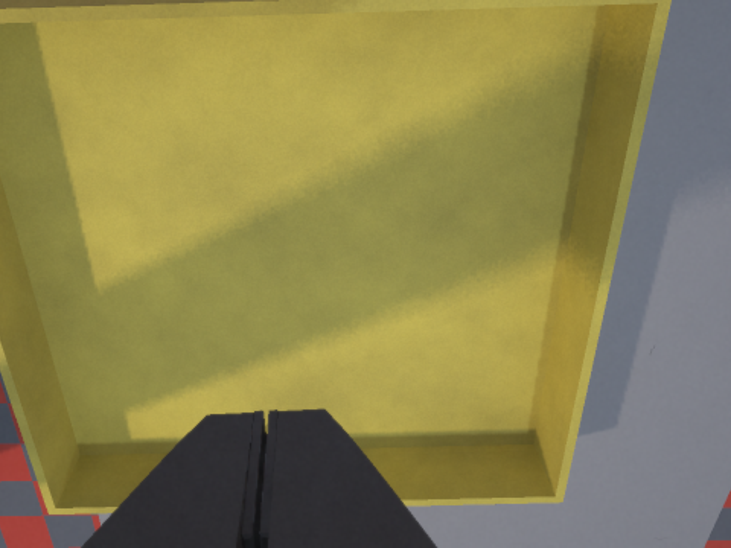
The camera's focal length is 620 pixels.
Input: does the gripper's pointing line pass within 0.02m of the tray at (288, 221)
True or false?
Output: false
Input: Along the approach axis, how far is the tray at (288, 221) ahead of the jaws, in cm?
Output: 16cm
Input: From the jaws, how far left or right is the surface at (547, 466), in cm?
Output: 12cm to the right
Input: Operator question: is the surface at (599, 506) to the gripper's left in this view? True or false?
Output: false
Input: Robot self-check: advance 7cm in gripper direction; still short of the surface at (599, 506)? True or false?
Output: true
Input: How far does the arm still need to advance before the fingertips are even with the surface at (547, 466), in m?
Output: 0.13m
